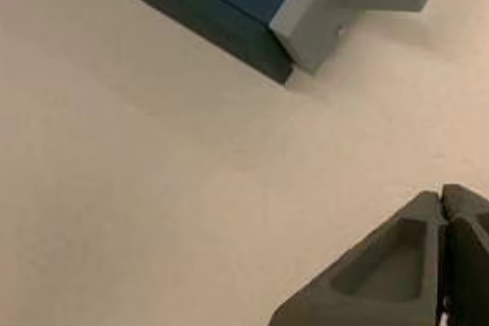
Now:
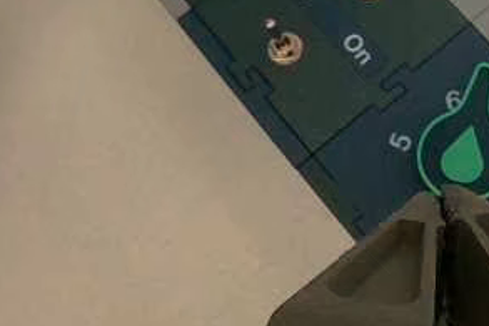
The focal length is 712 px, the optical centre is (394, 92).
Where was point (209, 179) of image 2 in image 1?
[9, 19]
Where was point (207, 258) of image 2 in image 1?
[31, 97]
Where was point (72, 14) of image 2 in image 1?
out of view
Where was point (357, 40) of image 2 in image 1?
out of view
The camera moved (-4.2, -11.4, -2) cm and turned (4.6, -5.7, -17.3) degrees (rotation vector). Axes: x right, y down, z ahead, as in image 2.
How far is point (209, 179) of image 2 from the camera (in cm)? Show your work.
Match in image 1: (9, 19)
Lens distortion: small
With the camera's turn undone = (9, 19) rotated by (-4.6, 5.7, 17.3) degrees = (127, -17)
Parallax in y = -17 − 179 = -196 px
Pixels from centre = -17 − 92 = -109 px
Depth = (focal length × move down − pixels from centre × move ahead) / parallax = (712 × (-11.4) − (-109) × (-2)) / (-196) = (-8116.8 − 218) / (-196) = -8334.8 / (-196) = 42.5 cm
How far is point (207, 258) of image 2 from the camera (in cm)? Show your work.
Match in image 1: (31, 97)
Lens distortion: small
With the camera's turn undone = (31, 97) rotated by (-4.6, 5.7, 17.3) degrees = (122, 59)
Parallax in y = 59 − 258 = -199 px
Pixels from centre = 59 − 92 = -33 px
Depth = (focal length × move down − pixels from centre × move ahead) / parallax = (712 × (-11.4) − (-33) × (-2)) / (-199) = (-8116.8 − 66) / (-199) = -8182.8 / (-199) = 41.1 cm
